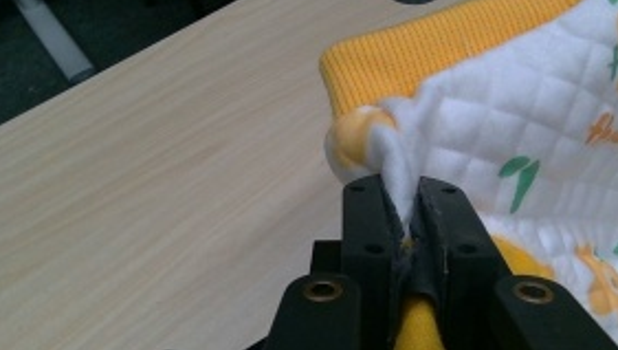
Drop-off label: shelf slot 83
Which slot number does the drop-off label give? Slot 83
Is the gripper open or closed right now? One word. Closed
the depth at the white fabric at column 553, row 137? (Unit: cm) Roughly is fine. approximately 11 cm
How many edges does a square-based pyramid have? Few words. Eight edges
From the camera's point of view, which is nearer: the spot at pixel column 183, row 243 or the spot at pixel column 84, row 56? the spot at pixel column 183, row 243
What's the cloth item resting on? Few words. A light wood-look tabletop
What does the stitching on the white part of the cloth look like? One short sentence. It has a quilted, diamond-like stitch pattern.
